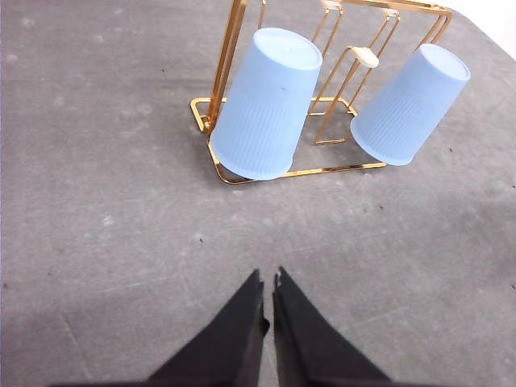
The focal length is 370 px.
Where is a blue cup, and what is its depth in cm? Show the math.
Pixel: (397, 121)
Edges: (387, 82), (435, 126)
Size in pixels = √((435 - 387)² + (126 - 82)²) = 65 px
Physical size ≈ 6.8 cm
Depth = focal length · physical size / size in pixels = 370 · 6.8 / 65 = 38.7 cm
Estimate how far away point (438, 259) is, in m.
0.403
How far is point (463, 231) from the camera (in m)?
0.442
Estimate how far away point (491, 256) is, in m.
0.430
